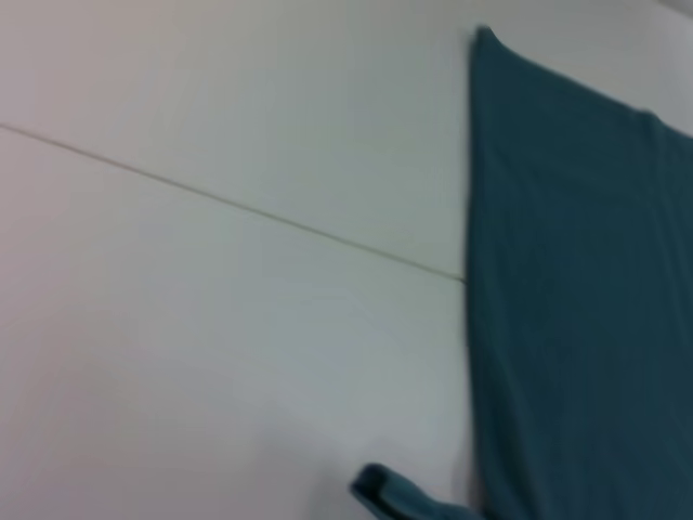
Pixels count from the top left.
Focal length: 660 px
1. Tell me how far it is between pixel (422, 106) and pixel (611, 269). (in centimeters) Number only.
17.4
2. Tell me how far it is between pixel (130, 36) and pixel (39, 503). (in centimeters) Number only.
27.6
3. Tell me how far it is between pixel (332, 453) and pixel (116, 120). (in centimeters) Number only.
20.8
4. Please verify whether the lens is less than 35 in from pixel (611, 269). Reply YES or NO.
YES
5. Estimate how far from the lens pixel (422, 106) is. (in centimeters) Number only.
48.1
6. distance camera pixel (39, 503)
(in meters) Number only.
0.236
